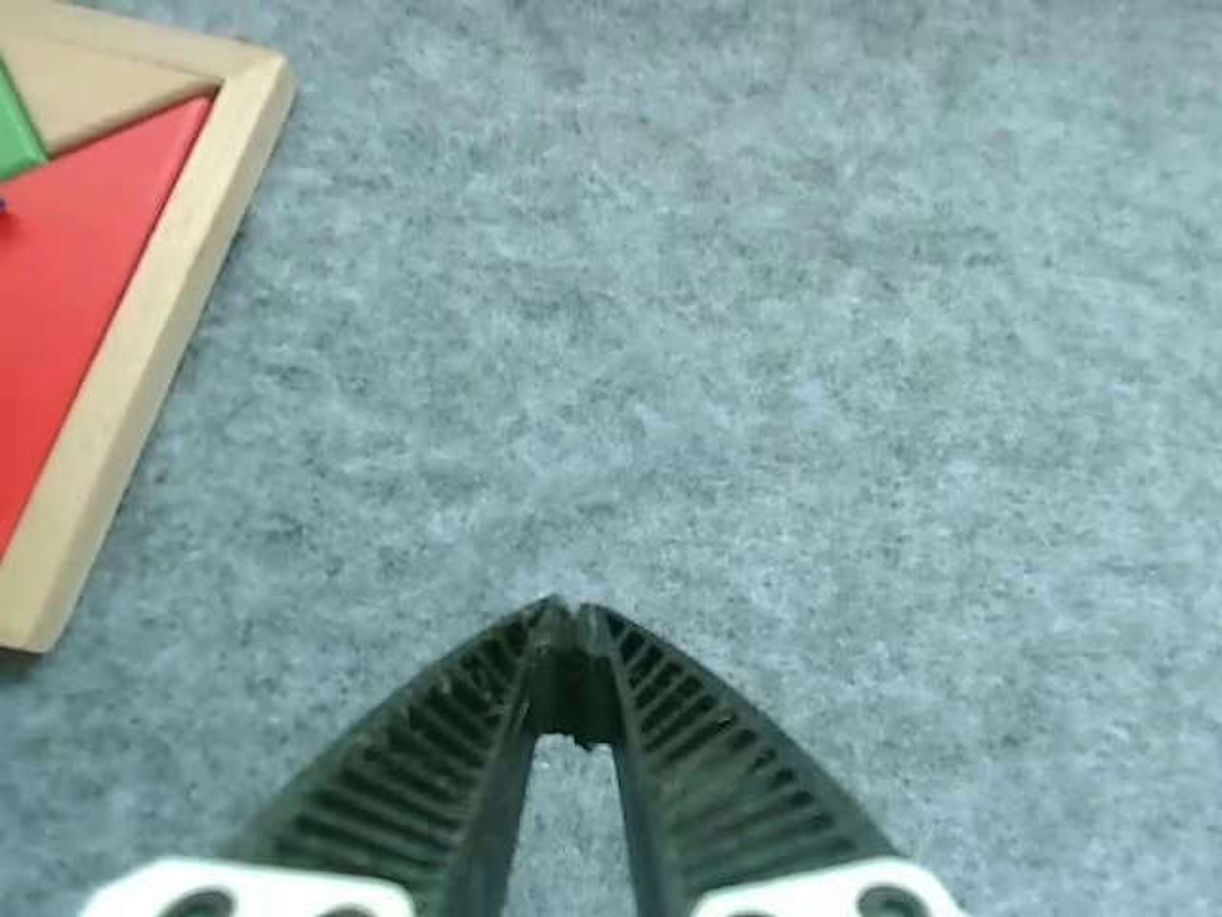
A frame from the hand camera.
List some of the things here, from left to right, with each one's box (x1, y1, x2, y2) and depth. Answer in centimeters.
red triangle puzzle piece: [0, 99, 210, 556], 15.6 cm
wooden puzzle tray: [0, 0, 294, 653], 16.1 cm
green puzzle piece: [0, 61, 48, 181], 15.9 cm

